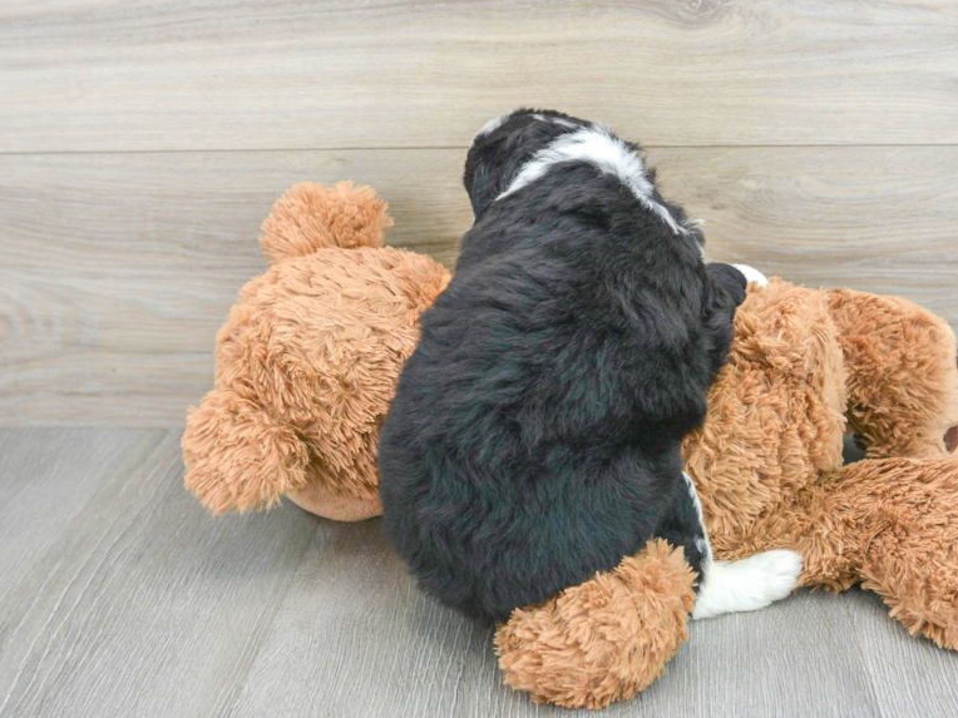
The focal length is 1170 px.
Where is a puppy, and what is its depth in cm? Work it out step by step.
Location: (563, 384)
Edges: (544, 598), (582, 120)
Apparent size = sqrt((582 - 544)^2 + (598 - 120)^2) = 480 px
Physical size ≈ 25.7 cm
Depth = focal length * physical size / apparent size = 1170 * 25.7 / 480 = 62.6 cm
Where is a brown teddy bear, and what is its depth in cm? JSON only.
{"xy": [735, 459], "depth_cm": 69.5}
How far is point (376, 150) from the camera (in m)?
0.823
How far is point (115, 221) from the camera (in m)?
0.855
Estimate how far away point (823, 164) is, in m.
0.819
